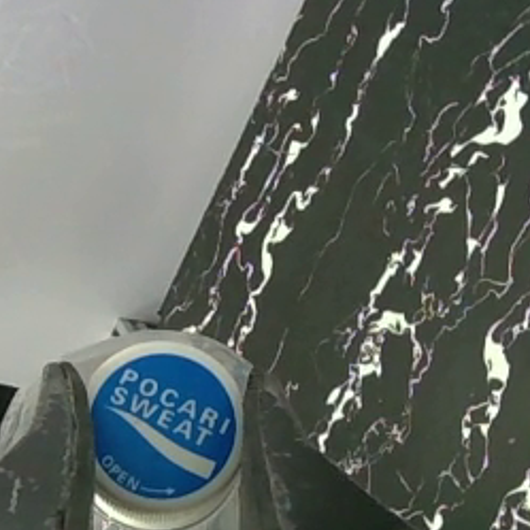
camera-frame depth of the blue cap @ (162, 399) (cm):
13.5
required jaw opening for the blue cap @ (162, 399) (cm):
1.9
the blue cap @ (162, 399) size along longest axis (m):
0.030
